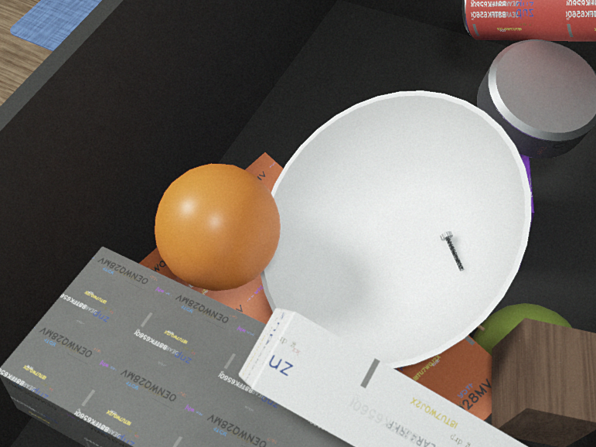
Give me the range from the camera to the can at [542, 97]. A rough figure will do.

about 23in

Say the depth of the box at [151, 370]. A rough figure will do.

about 16in

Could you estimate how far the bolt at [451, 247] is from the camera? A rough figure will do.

about 18in

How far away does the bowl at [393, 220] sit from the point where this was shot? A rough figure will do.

about 20in

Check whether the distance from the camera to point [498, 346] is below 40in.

yes

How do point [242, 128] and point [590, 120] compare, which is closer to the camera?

point [590, 120]

